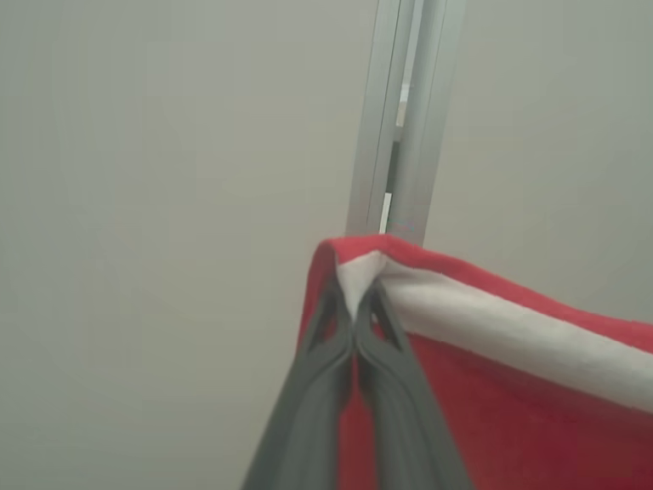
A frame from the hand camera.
Of the two, the spot at (624, 229) and the spot at (207, 19), which one is farther back? Answer in JSON.
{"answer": "spot at (624, 229)"}
Find the real distance, not the image one, between the pale metal rail at (410, 76) and the spot at (241, 109). Measure in mm. Answer in JSON.
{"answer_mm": 138}
What's the distance to the pale metal rail at (410, 76) from the camera position? Measure in mm. Answer in JSON.
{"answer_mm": 337}
How far is the spot at (40, 391) from me, looking through this camera? Measure in mm. Answer in JSON.
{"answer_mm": 338}
Depth reading at the spot at (159, 316)? Measure in mm. Answer in JSON.
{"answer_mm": 339}
